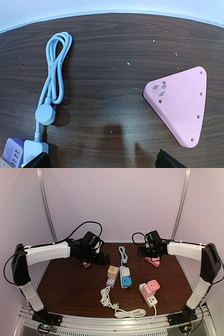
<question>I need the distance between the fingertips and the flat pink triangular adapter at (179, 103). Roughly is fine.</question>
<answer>about 163 mm</answer>
